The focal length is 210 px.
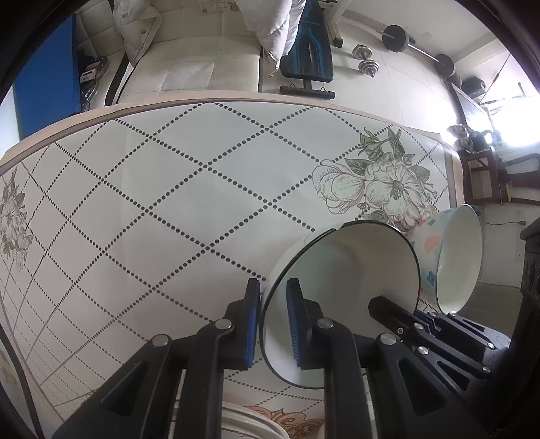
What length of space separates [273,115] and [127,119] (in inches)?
5.54

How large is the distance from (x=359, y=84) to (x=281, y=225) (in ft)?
4.233

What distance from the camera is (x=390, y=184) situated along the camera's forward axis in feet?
0.611

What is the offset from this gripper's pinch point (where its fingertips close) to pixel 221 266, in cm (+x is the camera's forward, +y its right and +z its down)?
(3.0, -3.9, -0.5)

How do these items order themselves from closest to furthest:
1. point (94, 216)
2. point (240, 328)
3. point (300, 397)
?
point (240, 328) → point (94, 216) → point (300, 397)

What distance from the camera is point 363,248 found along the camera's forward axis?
14.5cm

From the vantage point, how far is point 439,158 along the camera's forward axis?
20.2 cm

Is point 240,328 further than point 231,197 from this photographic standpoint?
No

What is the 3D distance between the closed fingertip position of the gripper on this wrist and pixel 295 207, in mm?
69

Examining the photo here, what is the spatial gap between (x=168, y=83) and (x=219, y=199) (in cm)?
50.7

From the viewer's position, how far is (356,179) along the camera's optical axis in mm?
179

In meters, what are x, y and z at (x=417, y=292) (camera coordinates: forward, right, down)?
(0.113, 0.103, 0.044)

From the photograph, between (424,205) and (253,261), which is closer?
(253,261)

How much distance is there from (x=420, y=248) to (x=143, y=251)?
24.6cm

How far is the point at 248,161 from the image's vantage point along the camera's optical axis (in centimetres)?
16.2

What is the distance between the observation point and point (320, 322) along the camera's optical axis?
77 millimetres

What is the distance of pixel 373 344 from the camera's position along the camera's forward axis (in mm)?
67

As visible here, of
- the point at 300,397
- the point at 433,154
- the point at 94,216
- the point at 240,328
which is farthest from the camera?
the point at 433,154

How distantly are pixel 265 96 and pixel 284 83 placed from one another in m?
0.926

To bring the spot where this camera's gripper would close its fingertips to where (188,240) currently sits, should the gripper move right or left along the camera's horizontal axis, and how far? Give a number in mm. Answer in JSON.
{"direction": "left", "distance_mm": 65}

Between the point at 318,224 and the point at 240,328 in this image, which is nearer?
the point at 240,328

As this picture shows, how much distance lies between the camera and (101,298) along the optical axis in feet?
0.462

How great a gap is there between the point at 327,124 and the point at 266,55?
518 mm

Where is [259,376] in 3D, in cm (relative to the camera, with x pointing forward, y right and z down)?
(16.8, -1.1, 14.6)

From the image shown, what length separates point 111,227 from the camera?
0.469 feet

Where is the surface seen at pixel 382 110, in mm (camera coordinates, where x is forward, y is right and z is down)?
(978, 682, -726)

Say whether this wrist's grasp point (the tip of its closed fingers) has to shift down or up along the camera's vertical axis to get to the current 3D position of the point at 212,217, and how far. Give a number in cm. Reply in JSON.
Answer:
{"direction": "up", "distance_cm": 4.4}
